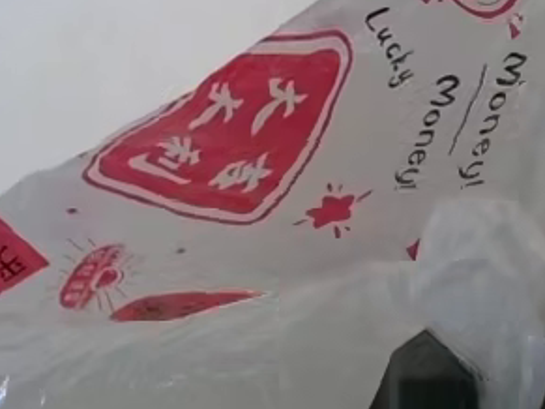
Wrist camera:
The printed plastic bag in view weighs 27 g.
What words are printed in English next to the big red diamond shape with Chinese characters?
Lucky, Money! Money!
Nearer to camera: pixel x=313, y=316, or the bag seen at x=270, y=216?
Pixel x=313, y=316
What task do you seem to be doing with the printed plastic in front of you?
Probably handling a plastic bag
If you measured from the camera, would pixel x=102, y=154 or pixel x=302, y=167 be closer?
Pixel x=302, y=167
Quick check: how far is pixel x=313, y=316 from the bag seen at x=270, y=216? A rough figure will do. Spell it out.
Eleven centimetres
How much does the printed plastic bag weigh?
The printed plastic bag weighs 27 g.
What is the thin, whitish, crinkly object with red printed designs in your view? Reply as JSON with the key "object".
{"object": "plastic bag"}
